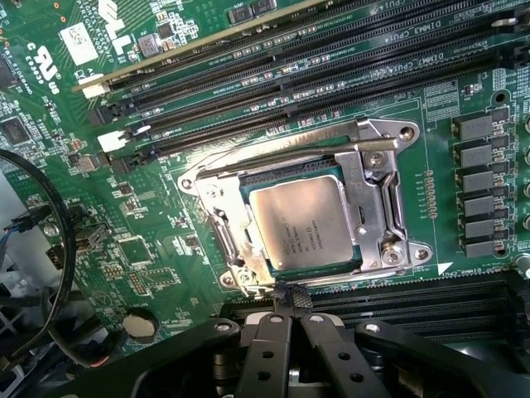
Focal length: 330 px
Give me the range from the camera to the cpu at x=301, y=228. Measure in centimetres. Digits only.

14.0

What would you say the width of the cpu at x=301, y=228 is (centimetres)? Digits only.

3.8

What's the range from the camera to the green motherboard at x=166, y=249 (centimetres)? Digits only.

16.9

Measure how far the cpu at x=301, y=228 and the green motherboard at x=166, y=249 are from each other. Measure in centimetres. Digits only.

7.4

